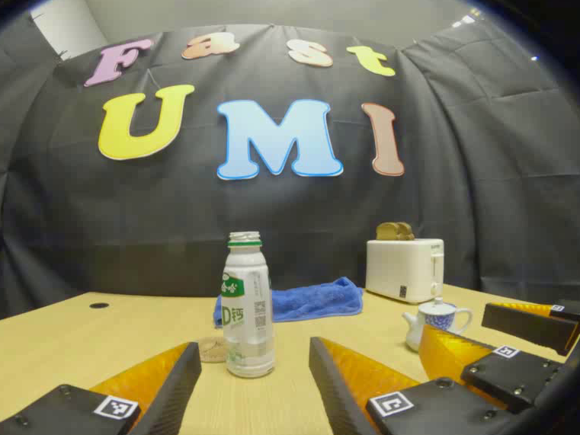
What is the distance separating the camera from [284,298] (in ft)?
1.739

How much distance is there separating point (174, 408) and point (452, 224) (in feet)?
3.369

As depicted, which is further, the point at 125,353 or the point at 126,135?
the point at 126,135

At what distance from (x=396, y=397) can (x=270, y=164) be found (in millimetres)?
690

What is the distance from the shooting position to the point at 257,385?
9.44 inches

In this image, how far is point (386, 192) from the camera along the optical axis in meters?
0.786

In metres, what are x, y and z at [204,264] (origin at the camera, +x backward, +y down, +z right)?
(-0.661, 0.152, -0.242)

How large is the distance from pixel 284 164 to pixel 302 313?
1.523 feet

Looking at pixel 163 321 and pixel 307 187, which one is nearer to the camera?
pixel 163 321

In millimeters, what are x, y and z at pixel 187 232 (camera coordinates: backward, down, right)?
(-653, 46, -287)

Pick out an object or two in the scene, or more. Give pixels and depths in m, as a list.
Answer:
- table (65,340): 0.252 m
- coaster (213,351): 0.323 m

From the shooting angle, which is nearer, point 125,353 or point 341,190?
point 125,353

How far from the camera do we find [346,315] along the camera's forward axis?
49.7 centimetres

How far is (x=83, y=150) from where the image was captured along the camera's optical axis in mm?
585

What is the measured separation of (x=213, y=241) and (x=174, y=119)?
453 millimetres

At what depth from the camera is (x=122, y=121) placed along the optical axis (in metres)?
0.622

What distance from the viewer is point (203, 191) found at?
0.664 metres

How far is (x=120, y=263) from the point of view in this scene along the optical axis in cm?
61.0
